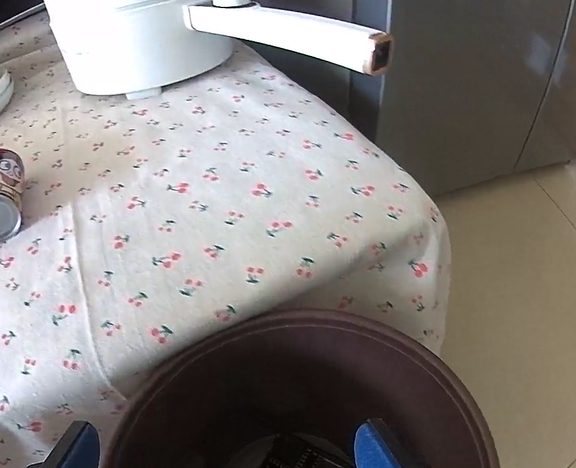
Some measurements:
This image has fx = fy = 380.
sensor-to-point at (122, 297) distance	22.2 cm
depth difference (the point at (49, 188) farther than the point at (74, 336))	10.4 cm
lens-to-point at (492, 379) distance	49.8 cm
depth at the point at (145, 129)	35.7 cm
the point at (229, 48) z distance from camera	45.4 cm
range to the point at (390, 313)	30.7 cm
